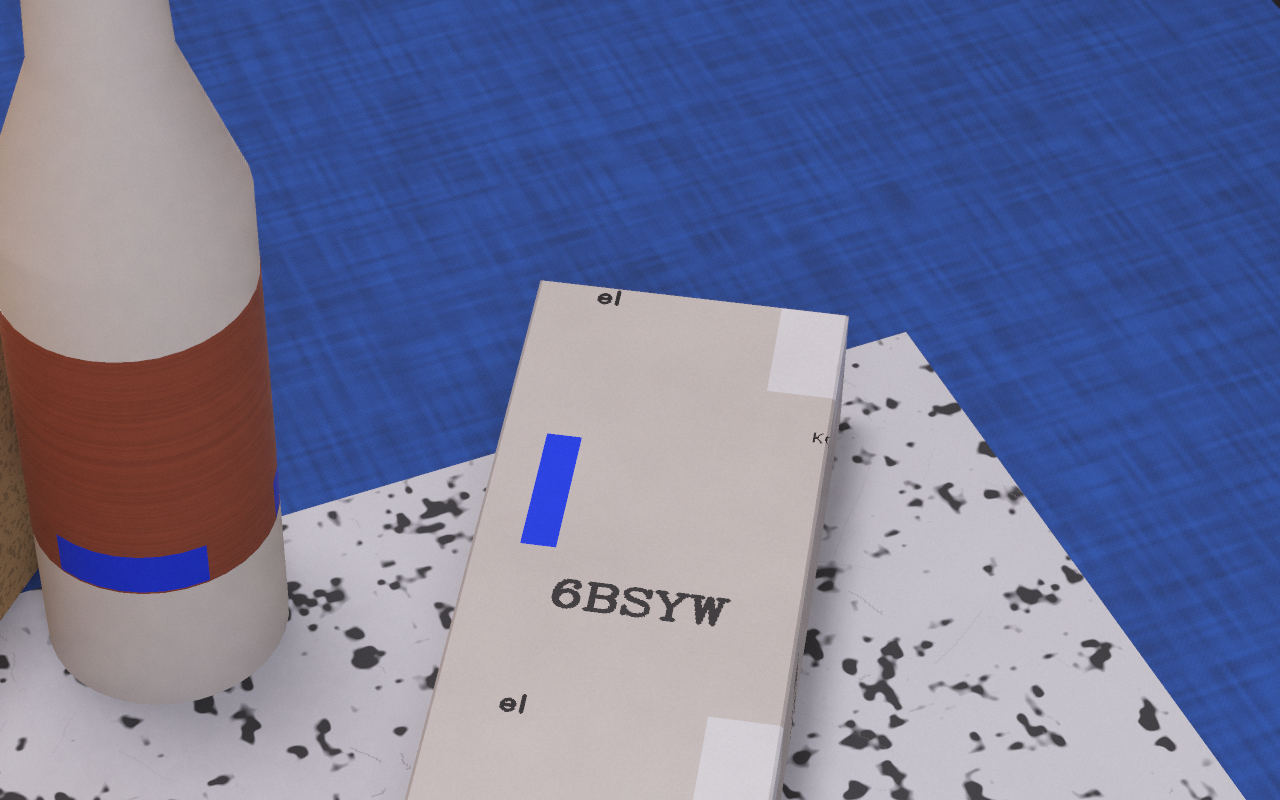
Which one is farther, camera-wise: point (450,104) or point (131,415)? Looks like point (450,104).
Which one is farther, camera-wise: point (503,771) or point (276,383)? Looks like point (276,383).
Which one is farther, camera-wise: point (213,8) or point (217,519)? Looks like point (213,8).
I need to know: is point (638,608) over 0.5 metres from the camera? yes
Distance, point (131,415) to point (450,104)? roughly 0.261 metres
